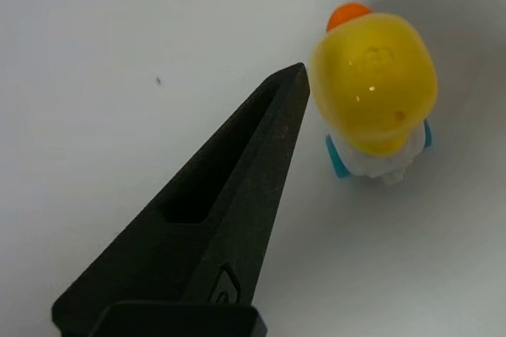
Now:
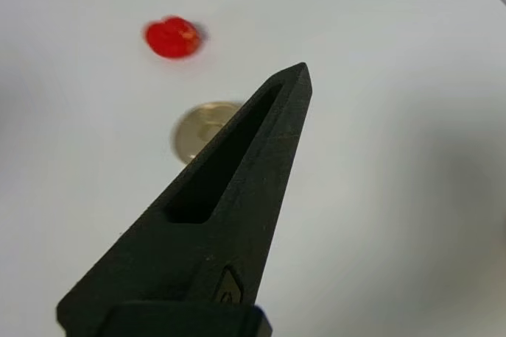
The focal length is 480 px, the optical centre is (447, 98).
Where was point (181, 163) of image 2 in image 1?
out of view
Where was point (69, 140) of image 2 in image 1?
out of view
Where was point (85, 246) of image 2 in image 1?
out of view
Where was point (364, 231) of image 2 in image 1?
hidden
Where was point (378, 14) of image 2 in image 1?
out of view
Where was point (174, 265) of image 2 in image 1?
on the gripper
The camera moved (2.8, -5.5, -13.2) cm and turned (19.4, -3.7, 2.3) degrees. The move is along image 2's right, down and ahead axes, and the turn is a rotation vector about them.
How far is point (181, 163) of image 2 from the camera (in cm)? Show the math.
Match in image 1: out of view, so can't triangulate
Depth ≈ 44.0 cm
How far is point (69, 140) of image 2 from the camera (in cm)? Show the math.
Match in image 1: out of view, so can't triangulate
Depth ≈ 44.0 cm
